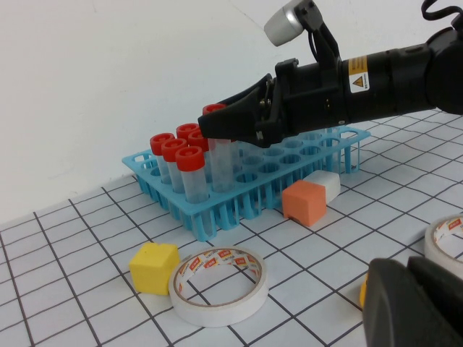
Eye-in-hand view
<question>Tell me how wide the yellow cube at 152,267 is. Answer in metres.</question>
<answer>0.041</answer>
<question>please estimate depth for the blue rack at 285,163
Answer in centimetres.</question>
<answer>55.3</answer>
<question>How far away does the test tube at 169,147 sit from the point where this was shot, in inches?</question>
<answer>18.7</answer>
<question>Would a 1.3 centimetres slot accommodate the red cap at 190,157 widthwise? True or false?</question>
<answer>False.</answer>
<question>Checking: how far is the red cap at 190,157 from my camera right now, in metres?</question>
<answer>0.445</answer>
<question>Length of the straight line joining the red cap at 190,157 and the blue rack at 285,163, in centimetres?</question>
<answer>15.4</answer>
